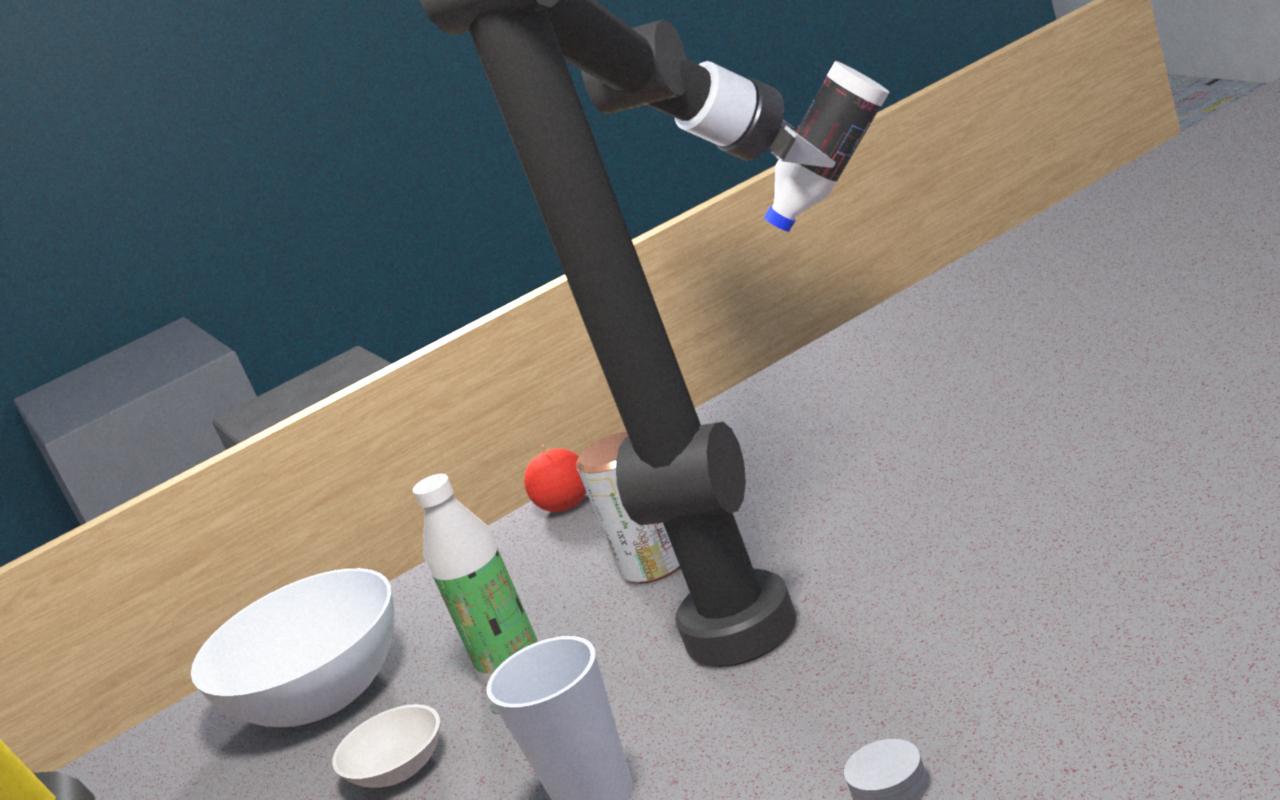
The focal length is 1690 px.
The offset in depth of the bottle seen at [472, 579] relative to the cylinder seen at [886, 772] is 0.27 metres.
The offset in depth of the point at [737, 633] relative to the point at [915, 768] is 0.21 metres.
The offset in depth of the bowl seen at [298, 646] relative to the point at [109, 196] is -2.69 metres.
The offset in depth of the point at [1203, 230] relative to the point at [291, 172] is -2.66 metres.
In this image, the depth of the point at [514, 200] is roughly 4.69 metres.
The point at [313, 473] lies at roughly 1.90 metres from the camera.
